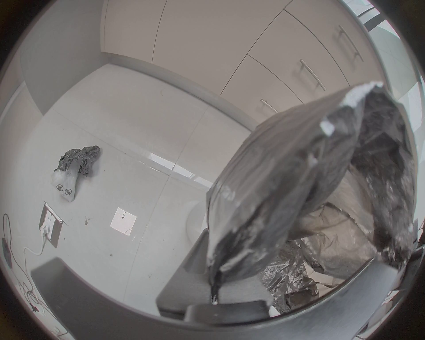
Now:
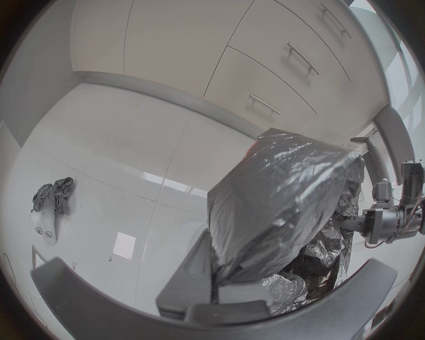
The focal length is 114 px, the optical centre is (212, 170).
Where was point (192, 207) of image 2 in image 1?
[196, 185]
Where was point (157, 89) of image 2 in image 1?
[180, 81]
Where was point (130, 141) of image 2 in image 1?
[152, 124]
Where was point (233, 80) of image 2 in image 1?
[248, 84]
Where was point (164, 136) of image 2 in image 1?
[182, 124]
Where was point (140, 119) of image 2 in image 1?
[163, 106]
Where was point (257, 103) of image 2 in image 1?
[266, 107]
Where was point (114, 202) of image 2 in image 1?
[134, 171]
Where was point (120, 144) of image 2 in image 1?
[143, 125]
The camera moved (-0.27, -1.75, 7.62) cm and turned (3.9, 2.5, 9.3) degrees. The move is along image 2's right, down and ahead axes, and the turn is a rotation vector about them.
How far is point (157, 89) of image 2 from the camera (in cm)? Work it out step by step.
Match in image 1: (180, 81)
Lens distortion: too large to triangulate
Depth by eye: about 41.6 cm
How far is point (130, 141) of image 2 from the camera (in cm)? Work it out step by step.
Match in image 1: (152, 124)
Lens distortion: too large to triangulate
Depth by eye: about 33.4 cm
